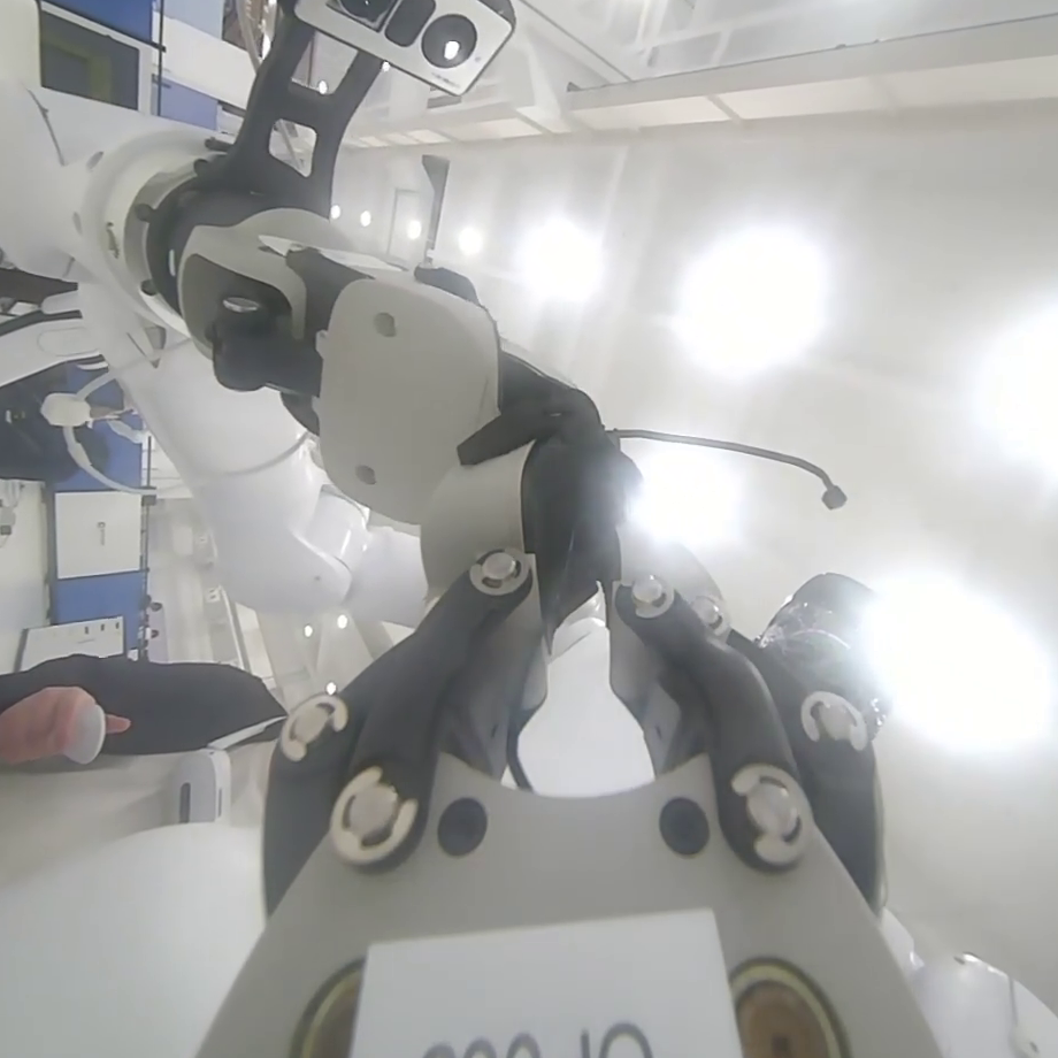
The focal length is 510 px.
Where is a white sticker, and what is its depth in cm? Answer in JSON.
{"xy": [637, 994], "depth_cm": 4.8}
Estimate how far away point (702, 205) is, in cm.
482.2
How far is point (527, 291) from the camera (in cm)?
593.1
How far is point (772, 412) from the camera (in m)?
4.566
